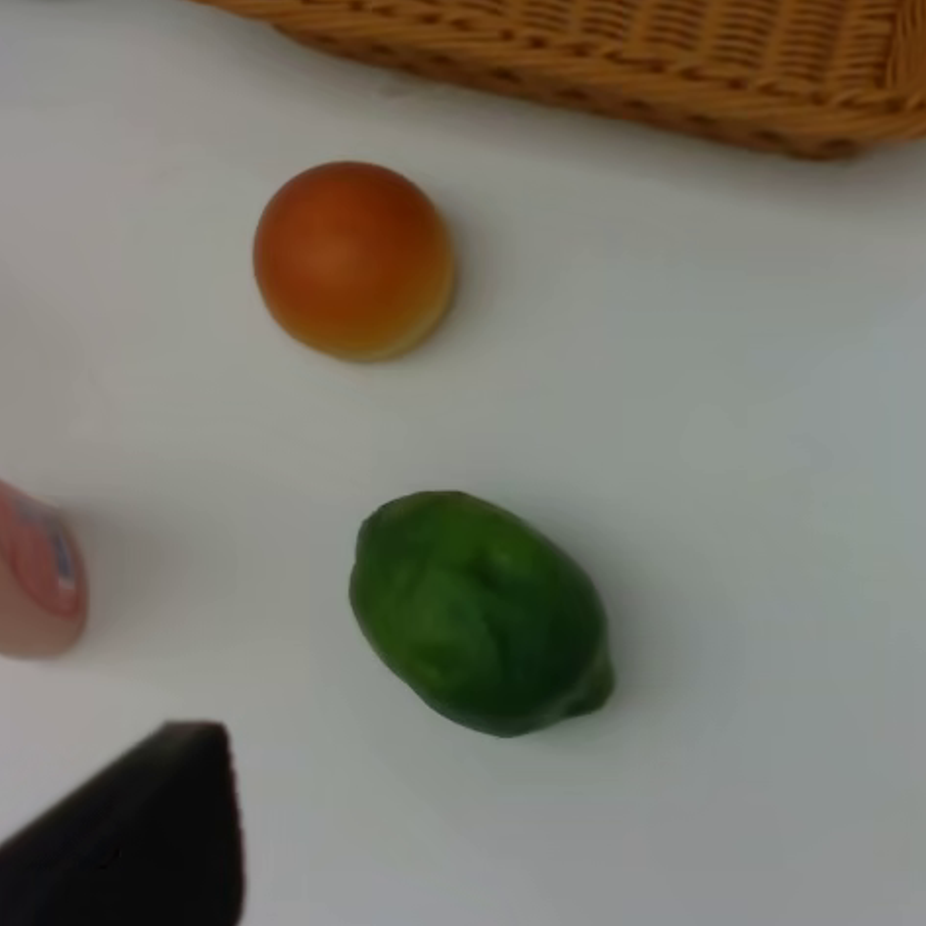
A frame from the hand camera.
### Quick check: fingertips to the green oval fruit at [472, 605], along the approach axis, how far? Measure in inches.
7.2 inches.

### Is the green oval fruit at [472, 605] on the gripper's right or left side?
Left.

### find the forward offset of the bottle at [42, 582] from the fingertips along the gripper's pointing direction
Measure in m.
0.223 meters.

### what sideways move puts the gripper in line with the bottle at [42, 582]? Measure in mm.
179 millimeters to the left.

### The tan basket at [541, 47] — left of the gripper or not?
Yes.

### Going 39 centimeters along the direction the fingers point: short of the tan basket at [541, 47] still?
No.

